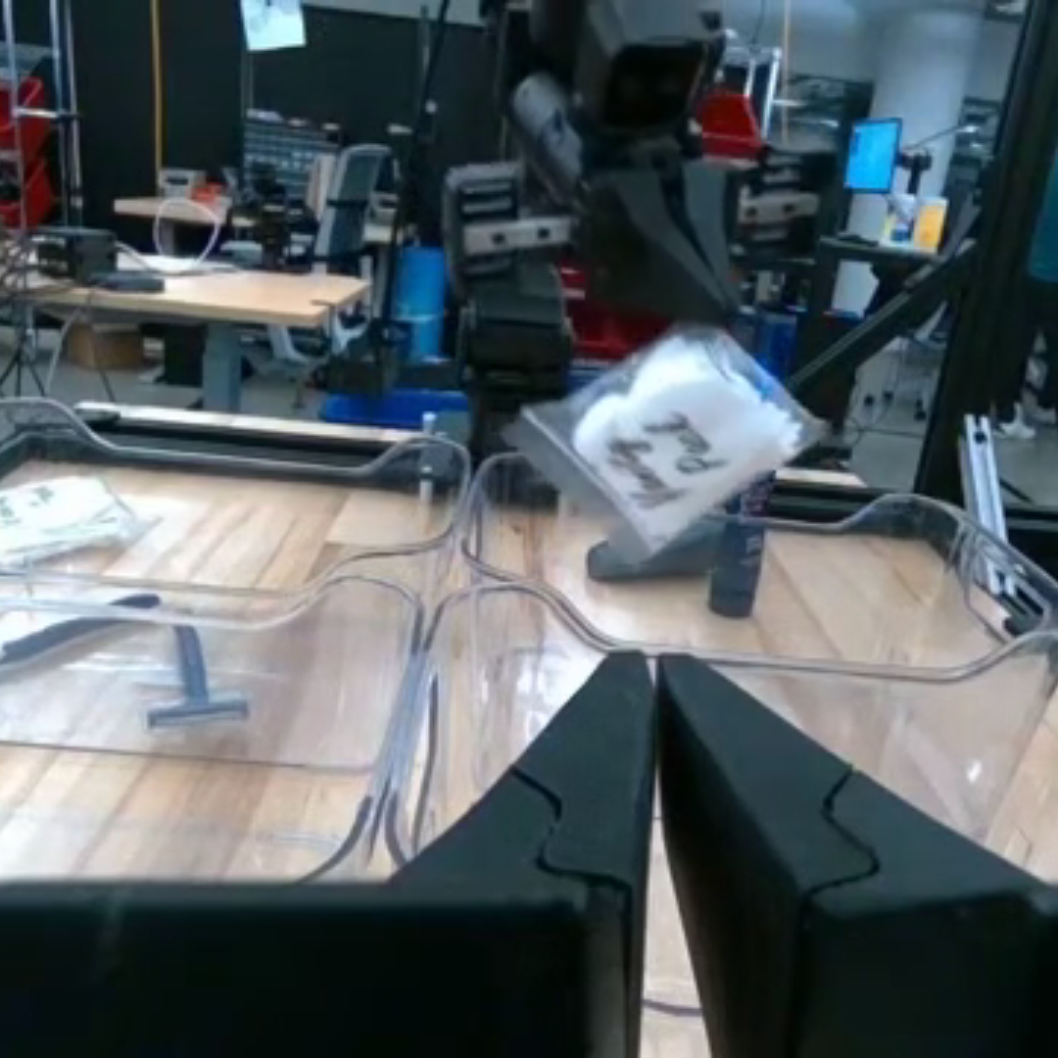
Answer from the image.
Operator: Tell me how wide the white packet located at (656, 442) is. [inches] Number only.
Robot: 3.8
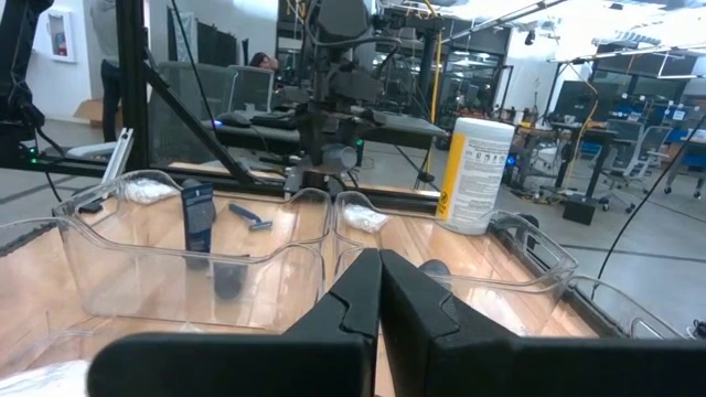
Operator: Tell me how wide the yellow-and-white cylinder is. [inches] Number only.
Robot: 4.0
